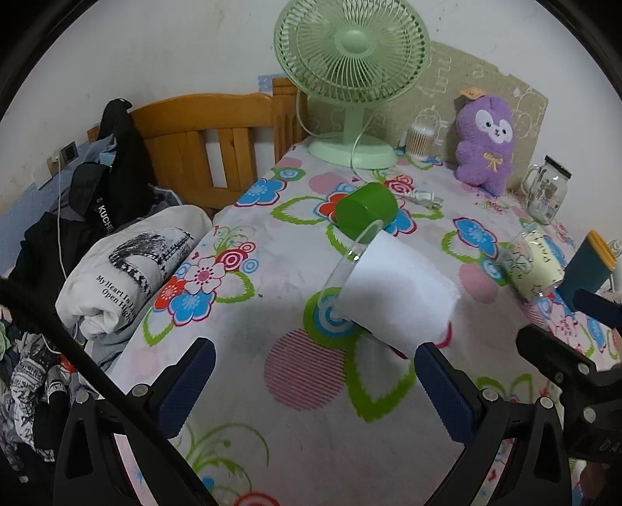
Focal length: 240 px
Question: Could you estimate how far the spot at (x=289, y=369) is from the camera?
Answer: Around 6.2 in.

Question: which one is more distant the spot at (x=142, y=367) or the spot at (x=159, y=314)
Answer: The spot at (x=159, y=314).

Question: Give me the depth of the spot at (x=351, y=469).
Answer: Around 4.4 in.

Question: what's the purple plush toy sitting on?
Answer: the table with the flowery cover

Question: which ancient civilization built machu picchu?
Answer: the inca

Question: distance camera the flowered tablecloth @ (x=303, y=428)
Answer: Around 5.1 in.

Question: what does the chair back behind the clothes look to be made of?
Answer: wood

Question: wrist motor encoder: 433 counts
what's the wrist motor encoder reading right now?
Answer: 433 counts

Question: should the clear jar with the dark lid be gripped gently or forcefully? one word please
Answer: gently

